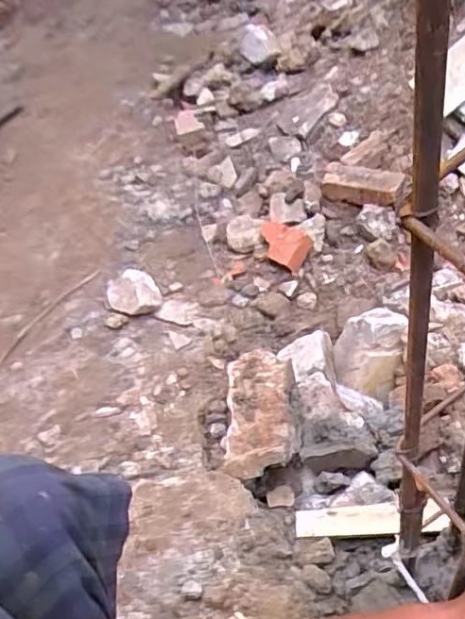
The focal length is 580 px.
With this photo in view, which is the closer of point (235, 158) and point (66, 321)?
point (66, 321)

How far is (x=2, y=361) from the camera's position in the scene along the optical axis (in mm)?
1091

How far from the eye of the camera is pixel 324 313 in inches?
43.13

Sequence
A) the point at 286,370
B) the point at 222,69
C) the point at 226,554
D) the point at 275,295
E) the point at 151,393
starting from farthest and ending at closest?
the point at 222,69 > the point at 275,295 > the point at 151,393 > the point at 286,370 > the point at 226,554

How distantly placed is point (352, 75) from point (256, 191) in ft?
1.164

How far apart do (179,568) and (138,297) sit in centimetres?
54.3

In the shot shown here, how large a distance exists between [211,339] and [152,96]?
2.767 ft

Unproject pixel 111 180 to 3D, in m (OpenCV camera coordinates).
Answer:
(-0.268, -0.285, 1.436)

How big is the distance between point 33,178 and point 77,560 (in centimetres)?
126.3

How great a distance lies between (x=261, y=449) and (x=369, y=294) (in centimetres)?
40.7

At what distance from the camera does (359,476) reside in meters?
0.838

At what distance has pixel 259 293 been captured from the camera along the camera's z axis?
1.142m

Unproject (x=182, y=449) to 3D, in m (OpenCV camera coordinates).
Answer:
(-0.078, 0.230, 0.936)

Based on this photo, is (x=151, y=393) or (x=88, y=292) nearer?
(x=151, y=393)

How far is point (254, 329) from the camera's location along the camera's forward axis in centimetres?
109.9

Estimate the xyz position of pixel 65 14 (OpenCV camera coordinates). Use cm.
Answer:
(-49.2, -89.0, 201.6)

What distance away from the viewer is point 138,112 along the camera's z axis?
1.623m

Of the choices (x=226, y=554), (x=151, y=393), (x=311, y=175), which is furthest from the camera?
(x=311, y=175)

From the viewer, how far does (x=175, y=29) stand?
1.968 metres

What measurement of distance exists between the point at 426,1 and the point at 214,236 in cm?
110.7

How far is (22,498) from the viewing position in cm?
35.6

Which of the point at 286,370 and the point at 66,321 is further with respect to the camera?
the point at 66,321

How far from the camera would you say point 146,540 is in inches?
30.44
